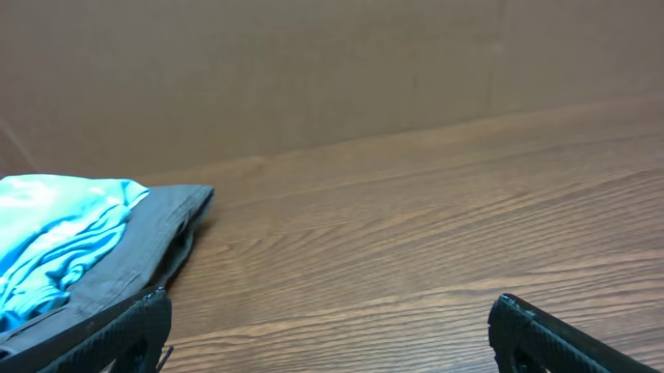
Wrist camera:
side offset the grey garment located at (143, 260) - 16.8 centimeters to the left
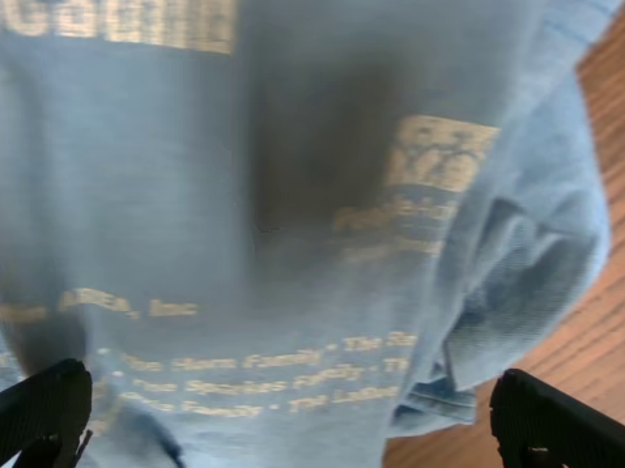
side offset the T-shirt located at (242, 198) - 1.0 centimeters to the left
